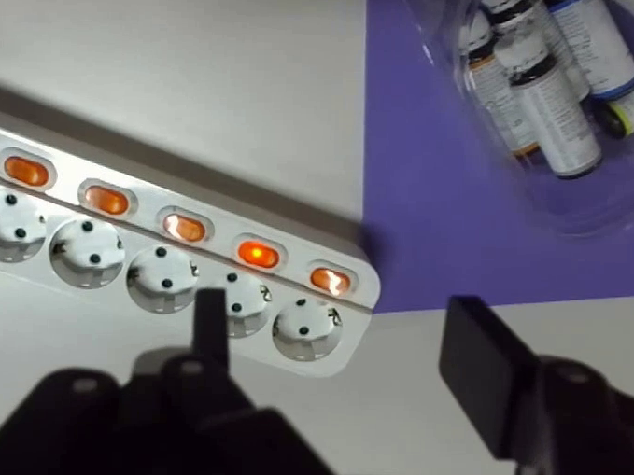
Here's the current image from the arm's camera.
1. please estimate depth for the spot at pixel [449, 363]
~0.170m
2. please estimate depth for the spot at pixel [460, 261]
~0.422m
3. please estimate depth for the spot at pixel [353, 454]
~0.461m
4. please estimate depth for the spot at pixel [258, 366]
~0.424m
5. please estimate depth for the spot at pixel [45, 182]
~0.329m
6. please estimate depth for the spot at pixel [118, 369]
~0.410m
